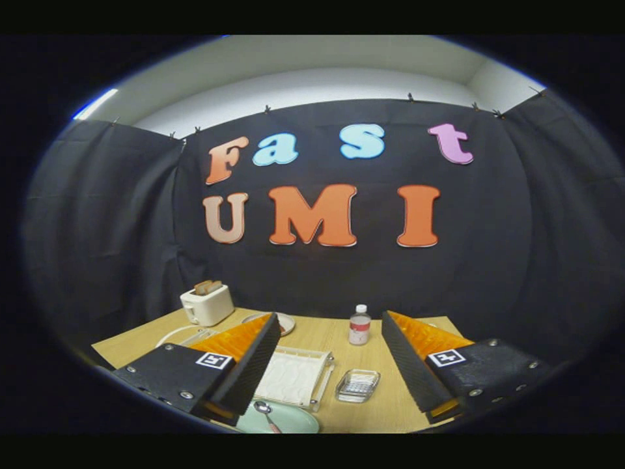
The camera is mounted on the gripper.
I'd like the distance from the camera to the surface at <498, 202>. In cm, please. Format: JSON
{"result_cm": 58.5}
If I'm looking through this camera, how far away is the white ridged dish rack near <295, 378>? In cm, please. Format: JSON
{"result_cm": 42.1}
The small bottle near <361, 326> or the surface at <445, 375>: which one is farther away from the camera? Format: JSON
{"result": "small bottle near <361, 326>"}
Can you see whether the cream toaster near <206, 303> or the surface at <388, 396> is farther from the camera? Format: JSON
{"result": "cream toaster near <206, 303>"}
